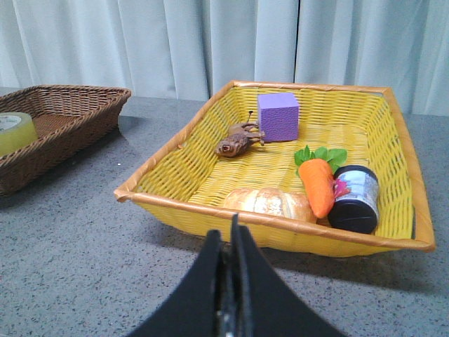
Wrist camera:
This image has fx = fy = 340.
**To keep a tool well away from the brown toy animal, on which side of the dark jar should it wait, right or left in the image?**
right

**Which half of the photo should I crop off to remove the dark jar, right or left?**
right

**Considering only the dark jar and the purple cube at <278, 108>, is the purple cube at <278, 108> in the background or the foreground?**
the background

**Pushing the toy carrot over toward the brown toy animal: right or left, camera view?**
left

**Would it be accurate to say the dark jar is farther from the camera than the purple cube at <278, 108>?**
no

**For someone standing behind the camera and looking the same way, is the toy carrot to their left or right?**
right

